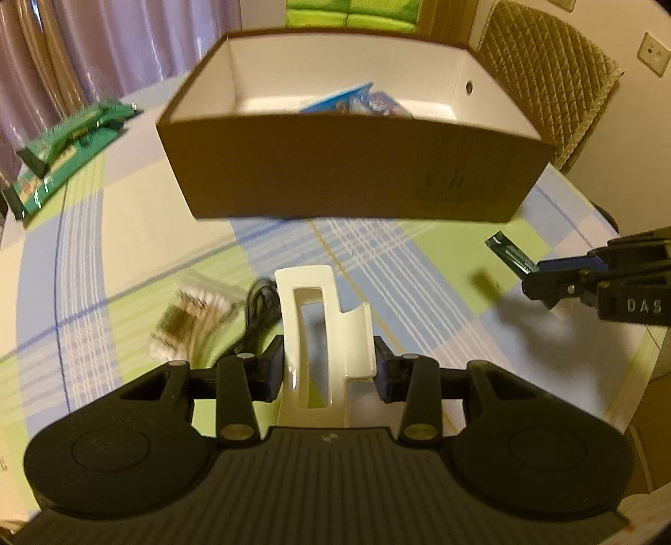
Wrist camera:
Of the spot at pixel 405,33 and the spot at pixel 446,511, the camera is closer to the spot at pixel 446,511.
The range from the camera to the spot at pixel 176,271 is 26.4 centimetres.
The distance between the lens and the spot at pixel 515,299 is 25.9 centimetres.
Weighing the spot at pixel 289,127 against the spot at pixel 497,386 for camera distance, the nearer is the spot at pixel 497,386.
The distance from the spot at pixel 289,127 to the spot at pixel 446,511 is 22.5 centimetres.
